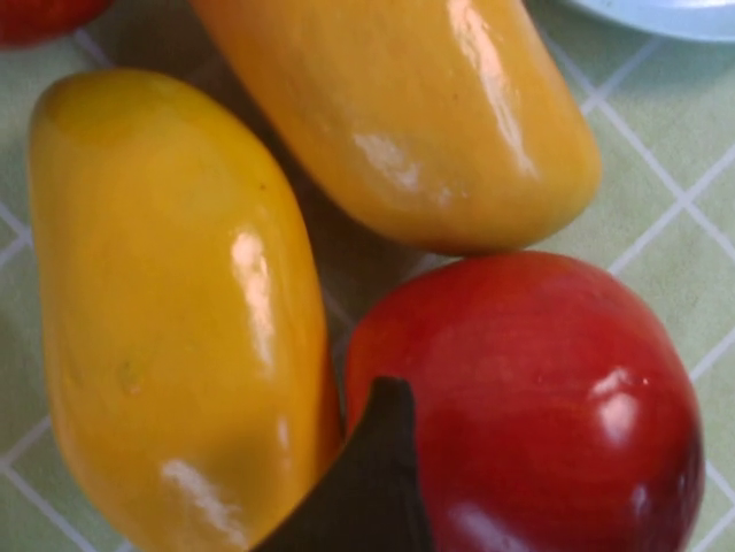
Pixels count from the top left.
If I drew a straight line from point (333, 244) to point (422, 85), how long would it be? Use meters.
0.061 meters.

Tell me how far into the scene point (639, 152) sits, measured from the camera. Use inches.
8.1 inches.

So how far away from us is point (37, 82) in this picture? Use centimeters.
18.9 centimeters.

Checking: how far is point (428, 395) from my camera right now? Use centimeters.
13.8 centimeters.

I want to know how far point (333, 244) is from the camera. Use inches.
7.8 inches.

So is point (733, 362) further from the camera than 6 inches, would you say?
Yes.

